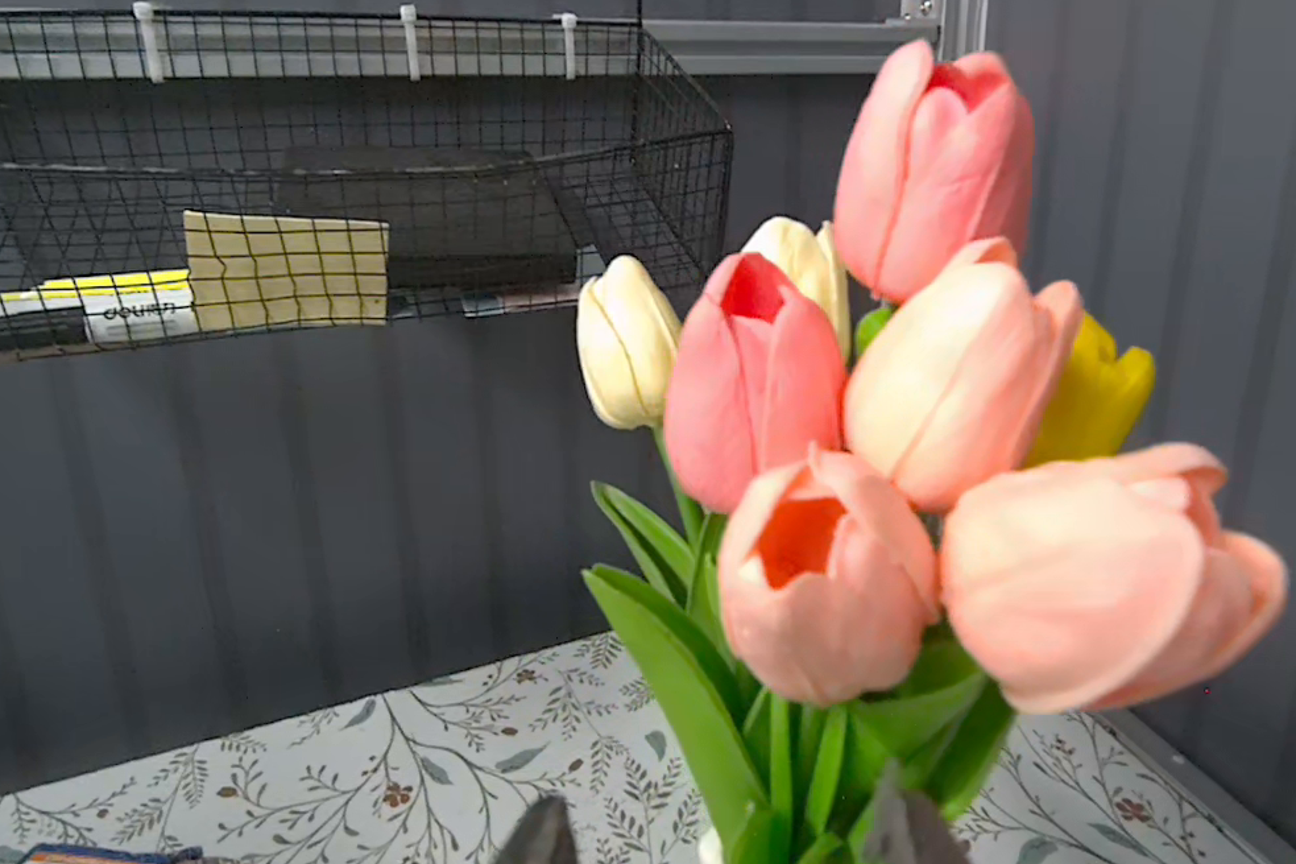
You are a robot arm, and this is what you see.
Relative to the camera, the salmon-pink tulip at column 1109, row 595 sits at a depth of 11.3 centimeters.
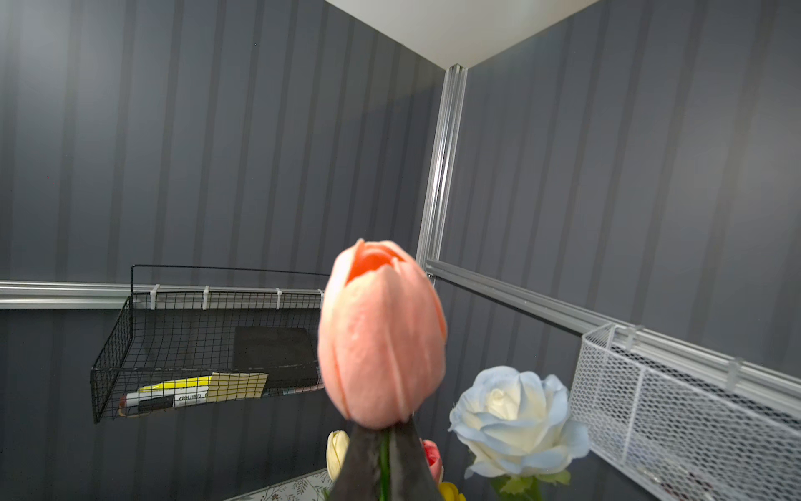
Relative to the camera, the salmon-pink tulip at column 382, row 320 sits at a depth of 7.0 centimeters.
